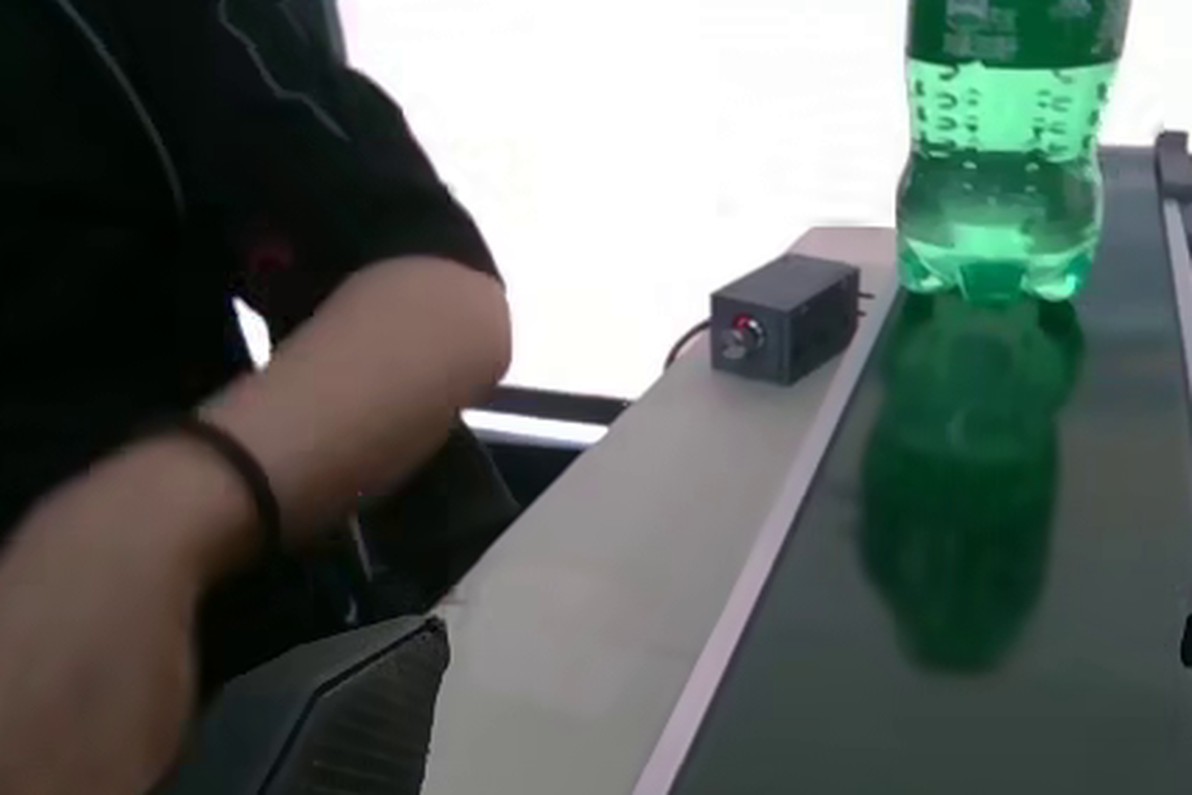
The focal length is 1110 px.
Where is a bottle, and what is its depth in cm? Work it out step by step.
Pixel: (1019, 82)
Edge pixels: (907, 77), (1111, 86)
Apparent span = √((1111 − 907)² + (86 − 77)²) = 204 px
Real span ≈ 6.0 cm
Depth = focal length × real span / apparent span = 1110 × 6.0 / 204 = 32.6 cm
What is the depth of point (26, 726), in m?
0.306
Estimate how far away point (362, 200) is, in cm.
52.8
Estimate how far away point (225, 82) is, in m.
0.502
